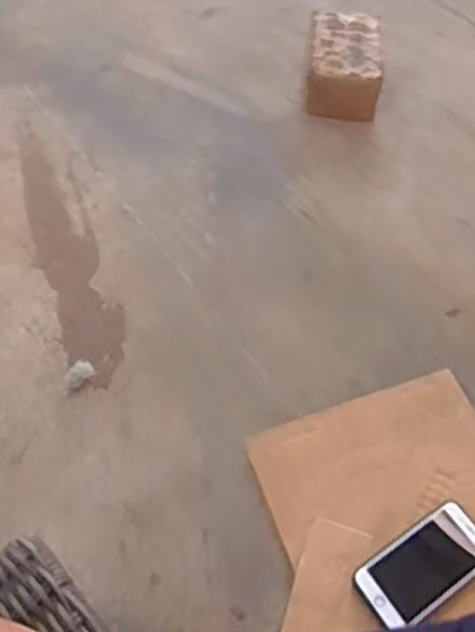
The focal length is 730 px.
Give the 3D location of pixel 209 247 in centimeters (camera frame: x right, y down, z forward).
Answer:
(-4.4, -10.8, 112.6)

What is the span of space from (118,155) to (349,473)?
0.67m

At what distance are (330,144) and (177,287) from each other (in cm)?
40.4

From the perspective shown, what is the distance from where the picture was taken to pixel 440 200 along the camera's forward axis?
1.20 metres

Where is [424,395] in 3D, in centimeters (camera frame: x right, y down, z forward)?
(24.7, 10.2, 98.6)

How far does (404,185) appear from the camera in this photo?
121.4cm

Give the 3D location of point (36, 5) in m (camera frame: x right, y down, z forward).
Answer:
(-0.437, -0.675, 1.499)

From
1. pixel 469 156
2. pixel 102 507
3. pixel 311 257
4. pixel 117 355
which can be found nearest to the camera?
pixel 102 507

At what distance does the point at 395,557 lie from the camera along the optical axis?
0.87m

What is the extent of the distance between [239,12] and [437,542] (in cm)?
112.7

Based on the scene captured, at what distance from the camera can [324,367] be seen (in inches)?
39.43

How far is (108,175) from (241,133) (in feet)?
0.81

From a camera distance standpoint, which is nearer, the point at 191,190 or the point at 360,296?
the point at 360,296

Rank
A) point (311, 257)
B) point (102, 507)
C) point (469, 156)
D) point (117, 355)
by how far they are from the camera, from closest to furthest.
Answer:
point (102, 507), point (117, 355), point (311, 257), point (469, 156)

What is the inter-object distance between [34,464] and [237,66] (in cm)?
84.9

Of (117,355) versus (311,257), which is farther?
(311,257)

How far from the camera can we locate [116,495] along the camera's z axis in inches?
36.21

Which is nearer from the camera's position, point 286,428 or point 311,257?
point 286,428

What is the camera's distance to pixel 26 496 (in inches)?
36.24

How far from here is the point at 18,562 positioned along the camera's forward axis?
681mm

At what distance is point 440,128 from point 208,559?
33.84 inches

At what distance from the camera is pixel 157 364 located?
100.6cm

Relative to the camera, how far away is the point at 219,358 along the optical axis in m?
1.01
